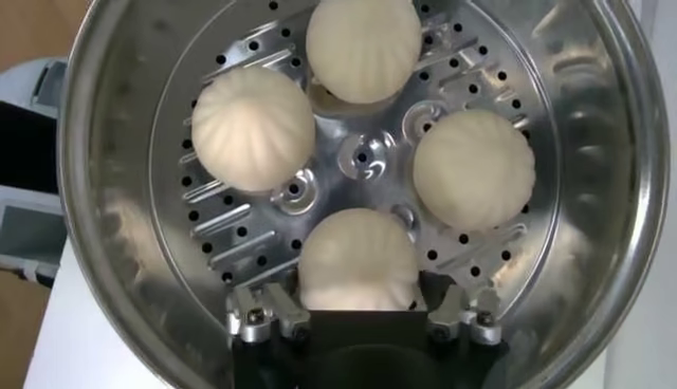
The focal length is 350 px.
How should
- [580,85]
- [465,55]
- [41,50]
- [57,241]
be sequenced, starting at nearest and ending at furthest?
[580,85] < [465,55] < [57,241] < [41,50]

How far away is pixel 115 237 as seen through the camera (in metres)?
0.18

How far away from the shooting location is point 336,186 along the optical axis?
0.23 meters

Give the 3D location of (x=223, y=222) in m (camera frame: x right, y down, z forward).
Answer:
(-0.079, 0.018, 0.230)

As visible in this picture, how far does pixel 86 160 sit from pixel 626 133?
27.5cm

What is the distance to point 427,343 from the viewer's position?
0.15 metres

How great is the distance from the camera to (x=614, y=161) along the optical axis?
18.4cm

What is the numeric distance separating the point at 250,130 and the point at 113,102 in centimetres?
7.6

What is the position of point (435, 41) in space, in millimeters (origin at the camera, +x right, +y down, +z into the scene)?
(66, -109, 245)

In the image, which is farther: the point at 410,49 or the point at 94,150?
the point at 410,49

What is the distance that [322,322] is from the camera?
0.515ft

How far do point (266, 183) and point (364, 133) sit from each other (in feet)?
0.25

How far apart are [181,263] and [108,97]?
105 millimetres

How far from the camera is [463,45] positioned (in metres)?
0.24

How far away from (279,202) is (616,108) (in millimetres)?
202

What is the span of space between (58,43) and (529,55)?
153.5cm

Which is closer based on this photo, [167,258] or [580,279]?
[580,279]

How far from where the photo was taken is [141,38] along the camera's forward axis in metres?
0.19

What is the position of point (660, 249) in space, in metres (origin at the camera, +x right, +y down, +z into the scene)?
(0.327, 0.055, 0.353)

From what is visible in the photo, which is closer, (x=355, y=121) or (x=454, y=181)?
(x=454, y=181)

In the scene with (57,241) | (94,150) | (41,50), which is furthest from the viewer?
(41,50)

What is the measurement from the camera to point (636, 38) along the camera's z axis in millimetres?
177

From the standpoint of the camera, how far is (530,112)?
23.5cm
